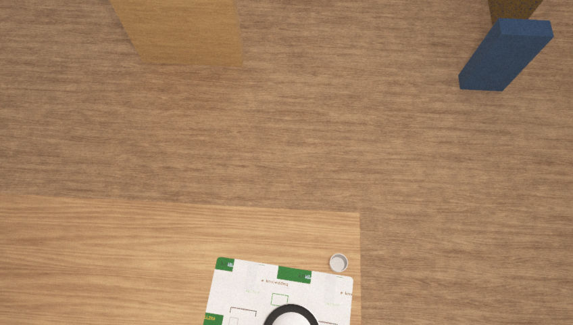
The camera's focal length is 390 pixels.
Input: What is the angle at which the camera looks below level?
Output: approximately 68°
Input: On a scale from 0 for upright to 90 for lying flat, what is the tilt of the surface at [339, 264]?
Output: approximately 89°
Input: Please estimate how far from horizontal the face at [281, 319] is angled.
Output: approximately 1°
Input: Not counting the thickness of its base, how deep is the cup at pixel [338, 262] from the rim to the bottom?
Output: approximately 0.04 m
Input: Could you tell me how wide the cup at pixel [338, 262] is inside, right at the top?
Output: approximately 0.05 m
